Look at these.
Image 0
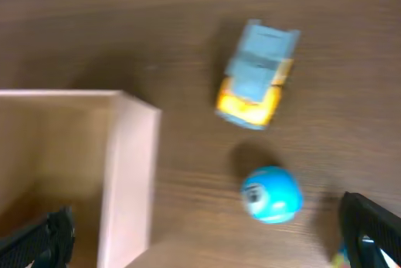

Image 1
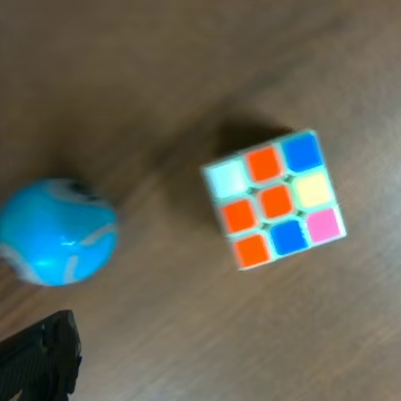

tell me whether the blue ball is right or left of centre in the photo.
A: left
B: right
A
